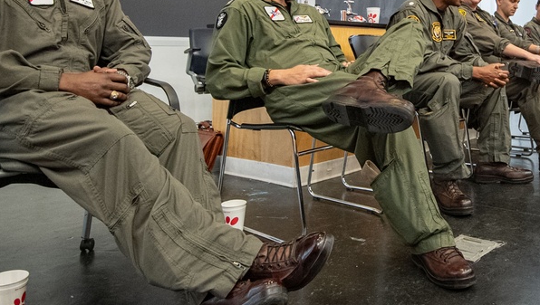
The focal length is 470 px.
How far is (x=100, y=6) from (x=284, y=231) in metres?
0.96

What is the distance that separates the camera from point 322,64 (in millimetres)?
1670

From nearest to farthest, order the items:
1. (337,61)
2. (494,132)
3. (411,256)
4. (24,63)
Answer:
(24,63) < (411,256) < (337,61) < (494,132)

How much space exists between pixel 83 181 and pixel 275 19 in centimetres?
98

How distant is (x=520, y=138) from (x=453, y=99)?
1.75 metres

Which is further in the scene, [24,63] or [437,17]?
[437,17]

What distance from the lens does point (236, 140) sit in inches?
111

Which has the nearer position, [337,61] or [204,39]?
[337,61]

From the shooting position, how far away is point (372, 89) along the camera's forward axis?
124 cm

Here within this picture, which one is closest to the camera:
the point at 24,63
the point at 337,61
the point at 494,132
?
the point at 24,63

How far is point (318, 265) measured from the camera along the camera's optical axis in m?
0.99

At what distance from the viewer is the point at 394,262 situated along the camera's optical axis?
1396 mm

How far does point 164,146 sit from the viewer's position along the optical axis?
1.19 m

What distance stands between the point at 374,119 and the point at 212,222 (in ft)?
1.55

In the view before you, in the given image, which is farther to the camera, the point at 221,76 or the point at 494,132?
the point at 494,132

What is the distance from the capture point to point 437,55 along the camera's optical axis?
1.91m

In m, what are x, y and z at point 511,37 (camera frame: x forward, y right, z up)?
(2.66, 1.44, 0.68)

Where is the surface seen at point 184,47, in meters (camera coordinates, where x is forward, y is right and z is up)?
(3.55, -0.63, 0.79)

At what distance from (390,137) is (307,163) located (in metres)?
1.31

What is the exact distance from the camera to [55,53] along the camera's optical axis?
1193 mm

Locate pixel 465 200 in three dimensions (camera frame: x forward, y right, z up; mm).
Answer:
(1793, 759, -186)

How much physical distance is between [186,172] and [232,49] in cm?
57

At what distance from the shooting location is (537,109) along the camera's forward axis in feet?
7.85
